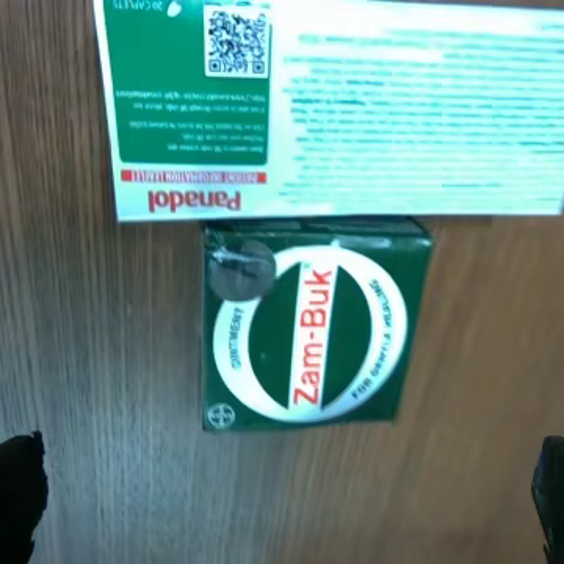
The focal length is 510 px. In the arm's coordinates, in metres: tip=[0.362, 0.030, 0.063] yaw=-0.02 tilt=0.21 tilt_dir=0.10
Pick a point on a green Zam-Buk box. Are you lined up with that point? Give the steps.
Green Zam-Buk box: pixel (314, 281)
Where the gripper would land: (249, 328)
Error right in the picture ≈ 0.018 m
Error up in the picture ≈ 0.013 m
Picture right, in the arm's axes = (cos(yaw), sin(yaw)) = (cos(-0.02), sin(-0.02)) = (1.000, -0.020)
Picture up, in the arm's axes = (-sin(yaw), cos(yaw)) = (0.020, 1.000)
Move = error right * picture right + error up * picture up = 0.018 * (1.000, -0.020) + 0.013 * (0.020, 1.000) = (0.018, 0.013) m
New position = tip + move = (0.362, 0.030) + (0.018, 0.013) = (0.380, 0.043) m
Length of the move = sqrt(0.018^2 + 0.013^2) = 0.022 m
Lined up (within 0.02 m)? 0.022 >= 0.02, so no
